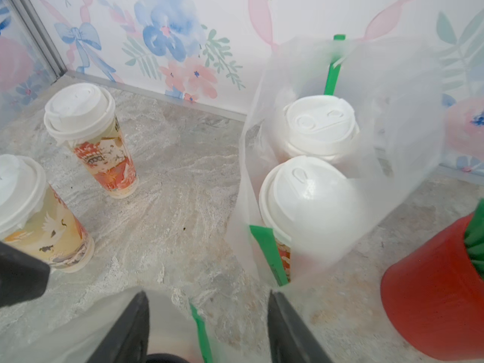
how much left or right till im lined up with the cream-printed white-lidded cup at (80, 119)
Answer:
left by 7 inches
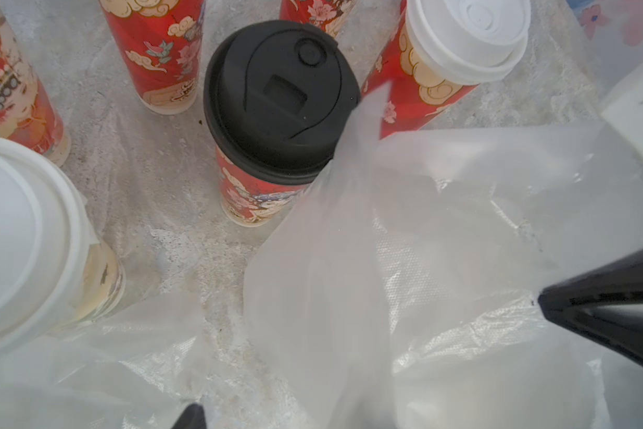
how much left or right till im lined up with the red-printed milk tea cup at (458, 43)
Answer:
right by 4 inches
